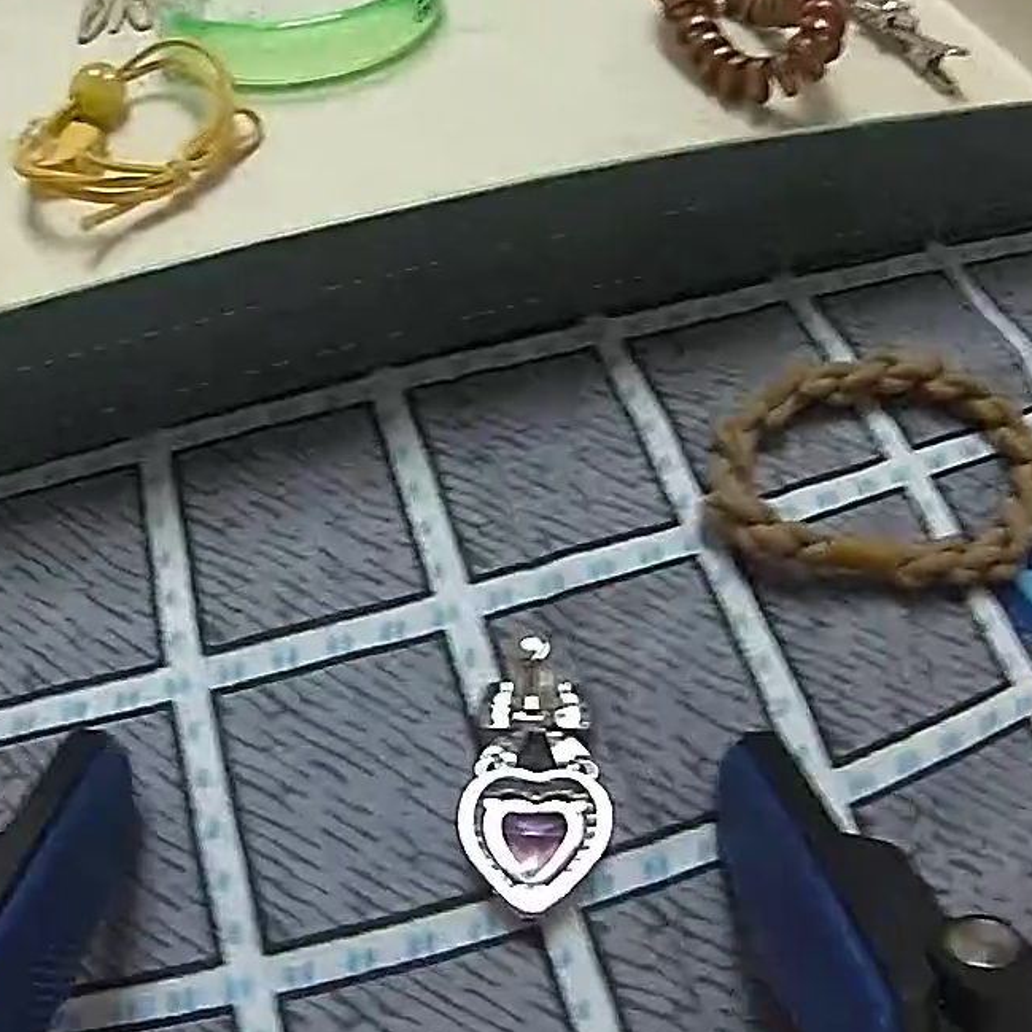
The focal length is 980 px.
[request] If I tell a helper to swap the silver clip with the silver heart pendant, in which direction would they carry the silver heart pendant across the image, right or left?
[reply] right
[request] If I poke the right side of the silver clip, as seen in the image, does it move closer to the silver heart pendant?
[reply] yes
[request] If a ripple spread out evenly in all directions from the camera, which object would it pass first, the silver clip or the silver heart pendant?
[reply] the silver heart pendant
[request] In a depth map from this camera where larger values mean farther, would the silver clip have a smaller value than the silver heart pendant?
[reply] no
